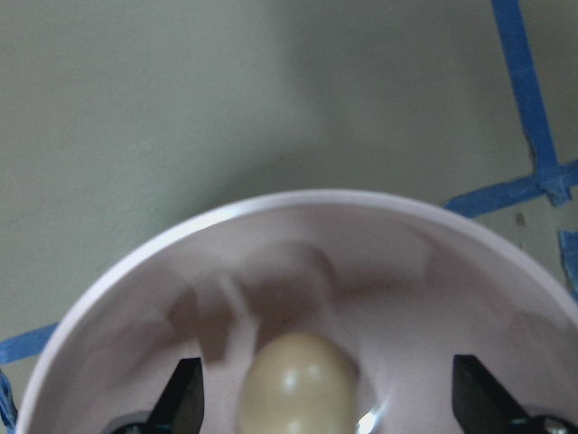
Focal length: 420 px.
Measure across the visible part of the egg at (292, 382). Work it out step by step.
Real size ~ 4.3 cm
Endpoints: (244, 382), (358, 382)
Apparent size = 358 - 244 = 114 px
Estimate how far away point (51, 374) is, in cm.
12.6
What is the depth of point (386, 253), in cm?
15.8
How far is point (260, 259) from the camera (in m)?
0.147
